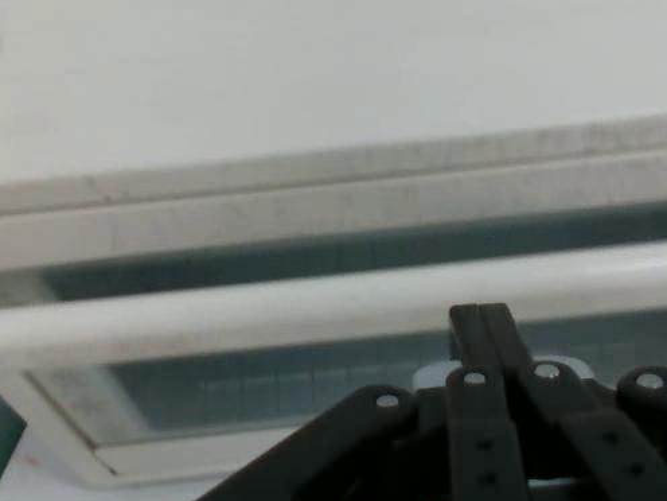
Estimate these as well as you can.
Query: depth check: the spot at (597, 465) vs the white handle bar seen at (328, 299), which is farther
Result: The white handle bar seen at (328, 299)
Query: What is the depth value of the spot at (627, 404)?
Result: Approx. 5.5 inches
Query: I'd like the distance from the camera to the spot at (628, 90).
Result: Approx. 10.2 inches
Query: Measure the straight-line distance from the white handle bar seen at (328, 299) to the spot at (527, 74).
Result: Approx. 3.9 inches
